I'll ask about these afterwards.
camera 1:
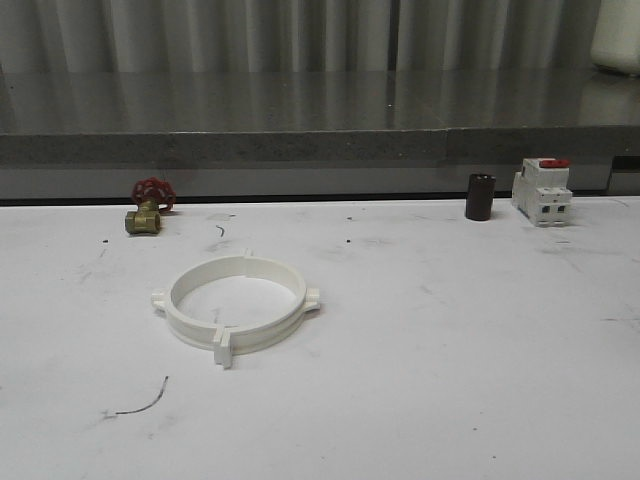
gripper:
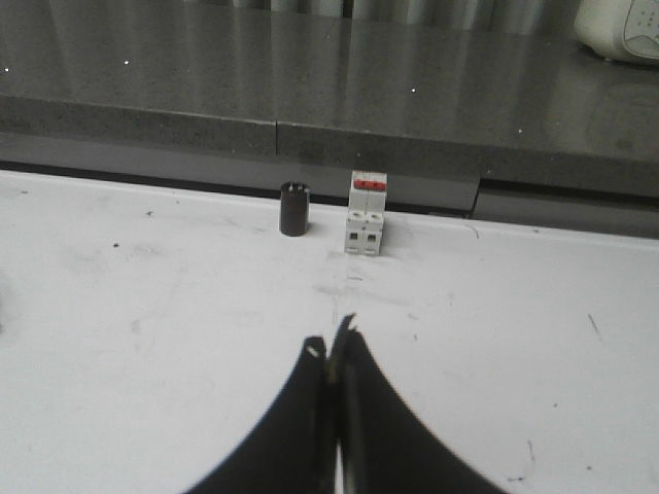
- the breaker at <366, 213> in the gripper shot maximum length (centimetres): 8.4
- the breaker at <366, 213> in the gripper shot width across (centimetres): 3.5
